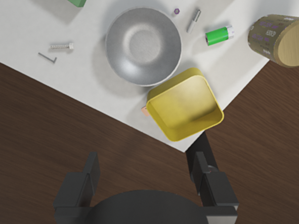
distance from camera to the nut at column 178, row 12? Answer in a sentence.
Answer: That's 37.0 centimeters.
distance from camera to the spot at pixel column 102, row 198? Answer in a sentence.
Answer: That's 187.8 centimeters.
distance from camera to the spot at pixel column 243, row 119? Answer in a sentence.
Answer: That's 134.9 centimeters.
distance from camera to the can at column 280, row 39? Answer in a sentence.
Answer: That's 28.9 centimeters.
